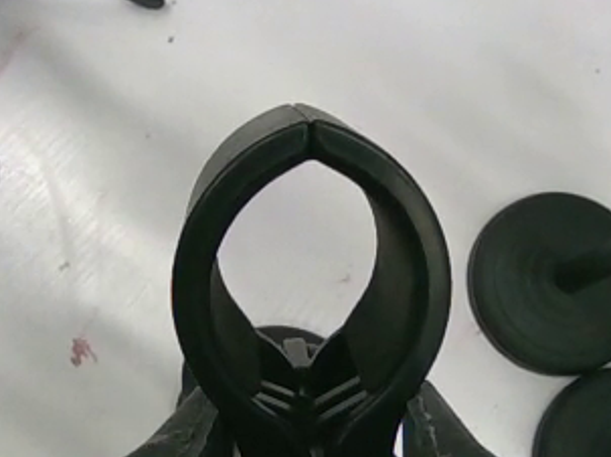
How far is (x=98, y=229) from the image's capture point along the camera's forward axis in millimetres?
462

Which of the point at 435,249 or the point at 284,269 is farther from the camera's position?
the point at 284,269

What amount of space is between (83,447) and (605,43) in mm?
405

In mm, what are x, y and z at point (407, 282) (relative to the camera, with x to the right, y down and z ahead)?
(17, 9, 132)

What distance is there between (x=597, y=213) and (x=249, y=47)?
23.3 centimetres

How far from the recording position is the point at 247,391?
128 millimetres

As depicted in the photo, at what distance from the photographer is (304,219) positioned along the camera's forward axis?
0.471 m

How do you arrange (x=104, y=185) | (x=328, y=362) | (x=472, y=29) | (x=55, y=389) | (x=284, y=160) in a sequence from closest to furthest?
(x=284, y=160) < (x=328, y=362) < (x=55, y=389) < (x=104, y=185) < (x=472, y=29)

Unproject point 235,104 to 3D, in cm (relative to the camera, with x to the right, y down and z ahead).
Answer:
(-4.1, -7.4, 48.6)

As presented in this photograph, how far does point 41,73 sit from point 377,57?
200mm

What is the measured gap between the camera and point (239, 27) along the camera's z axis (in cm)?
49.8

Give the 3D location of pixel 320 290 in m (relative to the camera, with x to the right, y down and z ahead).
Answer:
(0.009, 0.036, 0.461)

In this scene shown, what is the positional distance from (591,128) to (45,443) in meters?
0.375

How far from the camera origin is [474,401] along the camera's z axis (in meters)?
0.451

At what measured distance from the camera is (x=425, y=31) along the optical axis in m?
0.506

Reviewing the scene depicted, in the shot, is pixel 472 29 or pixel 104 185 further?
pixel 472 29

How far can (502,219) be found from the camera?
47.0cm

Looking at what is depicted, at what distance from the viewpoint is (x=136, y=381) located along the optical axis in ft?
1.451

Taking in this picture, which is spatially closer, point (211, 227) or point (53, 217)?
point (211, 227)

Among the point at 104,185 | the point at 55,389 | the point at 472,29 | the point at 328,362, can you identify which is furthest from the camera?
the point at 472,29

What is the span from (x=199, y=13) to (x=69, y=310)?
0.195 m

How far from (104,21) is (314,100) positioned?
0.134 m

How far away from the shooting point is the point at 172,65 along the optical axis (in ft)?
1.605
